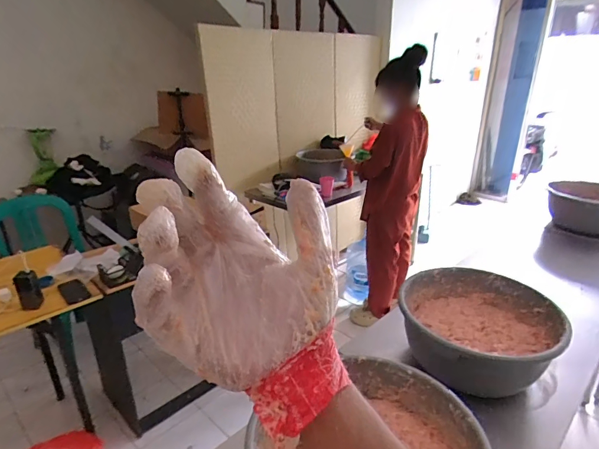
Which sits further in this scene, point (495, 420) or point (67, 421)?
point (67, 421)

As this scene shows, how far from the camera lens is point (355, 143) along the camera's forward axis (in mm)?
2546

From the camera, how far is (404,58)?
209.1cm

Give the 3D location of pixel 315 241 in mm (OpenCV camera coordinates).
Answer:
(10, 11, 262)

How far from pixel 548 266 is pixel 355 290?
126.2cm

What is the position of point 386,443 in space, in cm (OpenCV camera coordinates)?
(5.9, 15.0, 27.0)

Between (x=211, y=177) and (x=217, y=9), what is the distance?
238.3 cm

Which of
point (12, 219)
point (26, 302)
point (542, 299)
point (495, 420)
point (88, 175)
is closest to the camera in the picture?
point (495, 420)

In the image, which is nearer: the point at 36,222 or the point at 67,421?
the point at 67,421

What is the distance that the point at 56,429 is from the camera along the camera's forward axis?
180.5cm

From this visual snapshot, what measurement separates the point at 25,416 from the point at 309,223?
2283 millimetres

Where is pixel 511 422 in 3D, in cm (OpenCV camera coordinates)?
(45.7, 42.7, 85.2)

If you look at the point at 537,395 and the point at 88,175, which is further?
the point at 88,175

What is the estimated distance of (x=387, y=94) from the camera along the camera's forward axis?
2035 millimetres

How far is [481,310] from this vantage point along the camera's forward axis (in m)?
1.070

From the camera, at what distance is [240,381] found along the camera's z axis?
9.56 inches

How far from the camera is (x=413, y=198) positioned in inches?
87.82

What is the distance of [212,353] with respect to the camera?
24.4 cm

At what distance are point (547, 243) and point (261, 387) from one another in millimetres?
1719

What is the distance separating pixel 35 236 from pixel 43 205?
220mm

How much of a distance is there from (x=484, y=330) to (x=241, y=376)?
91.6 centimetres

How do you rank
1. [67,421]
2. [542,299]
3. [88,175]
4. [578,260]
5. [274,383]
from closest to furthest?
[274,383]
[542,299]
[578,260]
[67,421]
[88,175]

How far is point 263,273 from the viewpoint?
260mm
